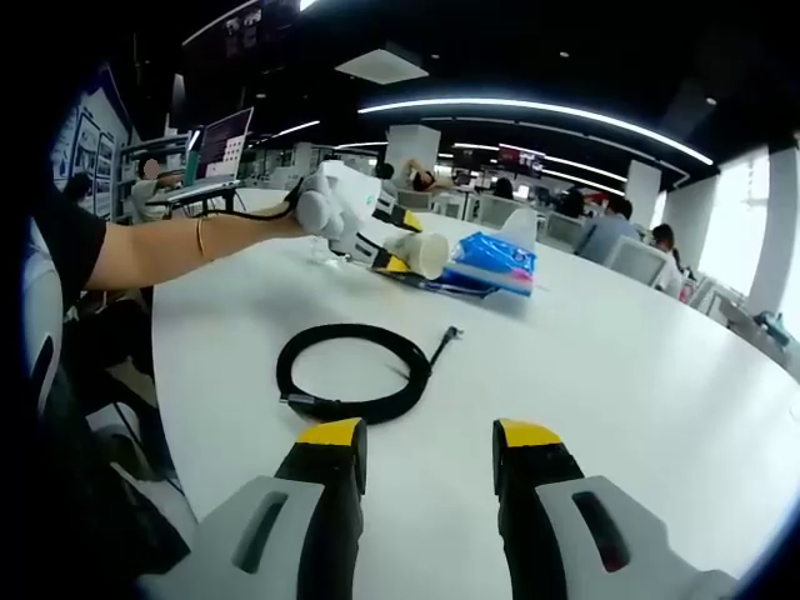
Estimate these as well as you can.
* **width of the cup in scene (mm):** 51
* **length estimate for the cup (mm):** 85
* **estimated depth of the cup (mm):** 368
